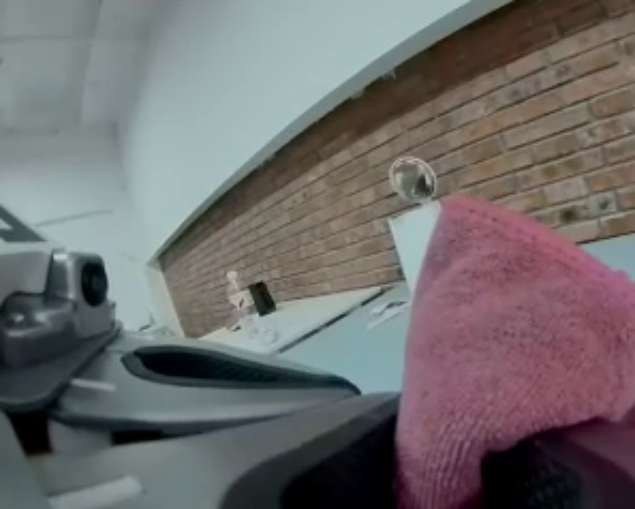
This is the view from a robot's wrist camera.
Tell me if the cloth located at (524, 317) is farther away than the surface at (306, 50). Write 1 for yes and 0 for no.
0
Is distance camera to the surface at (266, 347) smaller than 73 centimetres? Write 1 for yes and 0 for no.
0
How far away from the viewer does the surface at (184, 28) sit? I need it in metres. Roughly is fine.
Around 1.78 metres
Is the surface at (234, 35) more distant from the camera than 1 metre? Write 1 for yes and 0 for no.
1
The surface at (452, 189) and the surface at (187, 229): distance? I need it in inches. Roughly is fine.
Around 91 inches
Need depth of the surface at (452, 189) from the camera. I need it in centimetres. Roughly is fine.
Around 86 centimetres
